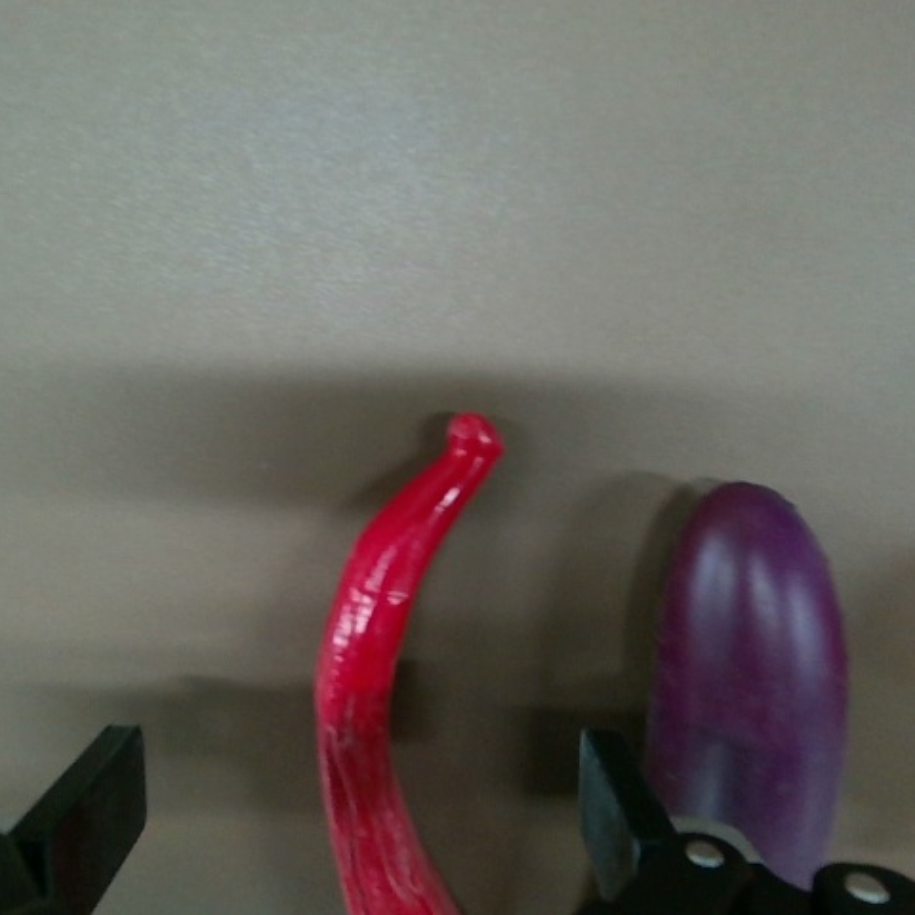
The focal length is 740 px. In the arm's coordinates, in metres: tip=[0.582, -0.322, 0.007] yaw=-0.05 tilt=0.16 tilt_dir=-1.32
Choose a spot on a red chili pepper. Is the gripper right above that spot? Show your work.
Red chili pepper: pixel (387, 630)
Going straight down, the gripper lands at: (363, 745)
Error right in the picture ≈ 0.006 m
Error up in the picture ≈ 0.027 m
Picture right, in the arm's axes = (cos(yaw), sin(yaw)) = (cos(-0.05), sin(-0.05)) = (0.999, -0.050)
Picture up, in the arm's axes = (-sin(yaw), cos(yaw)) = (0.050, 0.999)
Move = error right × picture right + error up × picture up = 0.006 × (0.999, -0.050) + 0.027 × (0.050, 0.999) = (0.007, 0.027) m
Target = tip + move = (0.582, -0.322) + (0.007, 0.027) = (0.589, -0.295) m
Distance to move = √(0.007² + 0.027²) = 0.028 m
Lined up (within 0.02 m)? 0.028 ≥ 0.02, so no
